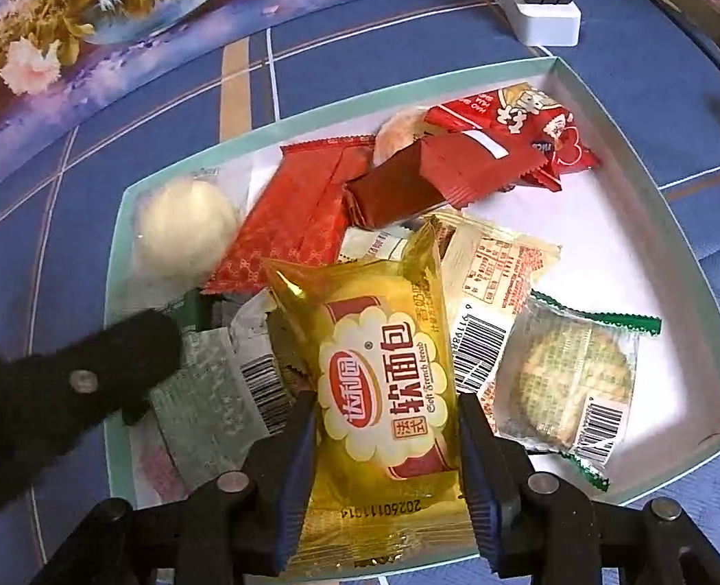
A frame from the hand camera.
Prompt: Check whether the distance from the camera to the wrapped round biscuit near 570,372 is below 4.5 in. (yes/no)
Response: no

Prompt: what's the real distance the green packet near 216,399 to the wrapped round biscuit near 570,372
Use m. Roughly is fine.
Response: The distance is about 0.13 m.

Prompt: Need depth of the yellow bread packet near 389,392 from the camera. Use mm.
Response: About 105 mm.

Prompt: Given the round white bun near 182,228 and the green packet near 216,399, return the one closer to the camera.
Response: It looks like the green packet is nearer.

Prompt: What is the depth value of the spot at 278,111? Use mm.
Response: Somewhere near 281 mm.

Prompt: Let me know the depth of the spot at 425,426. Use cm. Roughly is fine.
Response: Somewhere near 10 cm.

